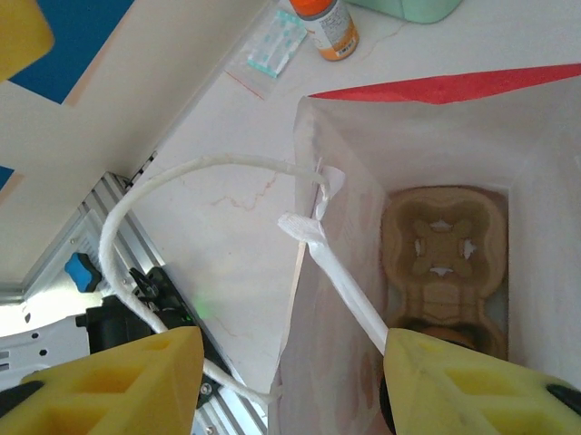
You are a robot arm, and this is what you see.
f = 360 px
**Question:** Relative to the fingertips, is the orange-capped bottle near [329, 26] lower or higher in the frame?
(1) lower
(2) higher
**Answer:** 2

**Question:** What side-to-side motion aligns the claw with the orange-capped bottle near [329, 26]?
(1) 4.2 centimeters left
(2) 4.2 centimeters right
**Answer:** 2

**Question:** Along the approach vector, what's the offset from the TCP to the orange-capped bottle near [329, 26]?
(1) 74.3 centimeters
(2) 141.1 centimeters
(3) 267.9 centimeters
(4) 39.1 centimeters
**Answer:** 4

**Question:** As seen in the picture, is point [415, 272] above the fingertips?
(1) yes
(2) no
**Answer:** 1

